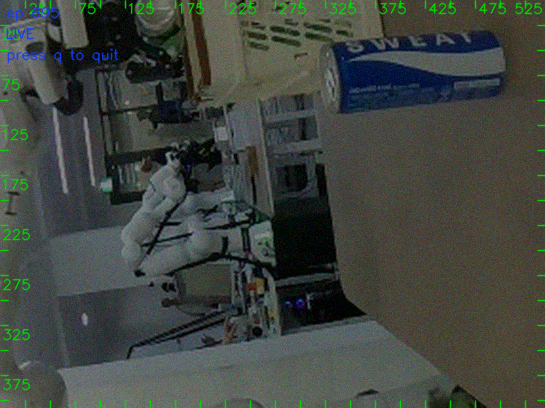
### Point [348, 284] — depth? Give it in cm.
109.2 cm

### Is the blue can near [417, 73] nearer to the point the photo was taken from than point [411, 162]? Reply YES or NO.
YES

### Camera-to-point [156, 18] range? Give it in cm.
80.2 cm

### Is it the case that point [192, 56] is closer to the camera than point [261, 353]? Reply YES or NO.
YES

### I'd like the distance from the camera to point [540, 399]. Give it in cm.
49.0 cm

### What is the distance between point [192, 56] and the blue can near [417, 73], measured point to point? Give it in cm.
33.8 cm

